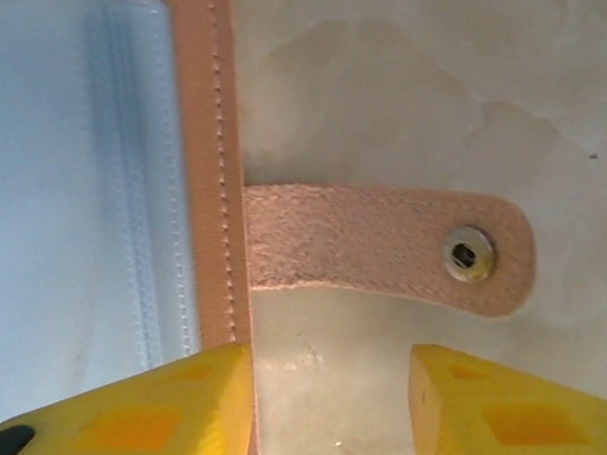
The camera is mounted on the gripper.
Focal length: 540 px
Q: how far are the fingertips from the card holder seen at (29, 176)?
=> ~6.3 centimetres
